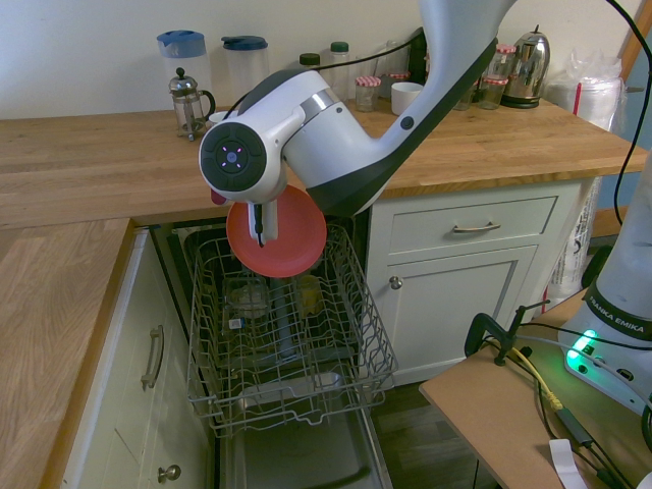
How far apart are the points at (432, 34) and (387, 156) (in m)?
0.126
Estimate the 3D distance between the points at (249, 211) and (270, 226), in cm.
3.8
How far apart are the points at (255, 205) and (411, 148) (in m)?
0.237
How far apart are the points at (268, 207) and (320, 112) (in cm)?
19.1
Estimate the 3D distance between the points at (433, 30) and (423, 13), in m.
0.025
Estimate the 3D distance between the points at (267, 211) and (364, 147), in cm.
20.0
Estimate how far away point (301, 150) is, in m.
0.446
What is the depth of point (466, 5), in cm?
37.2
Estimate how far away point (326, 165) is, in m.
0.442
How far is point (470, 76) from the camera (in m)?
0.402
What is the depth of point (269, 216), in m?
0.588
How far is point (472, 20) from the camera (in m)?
0.378
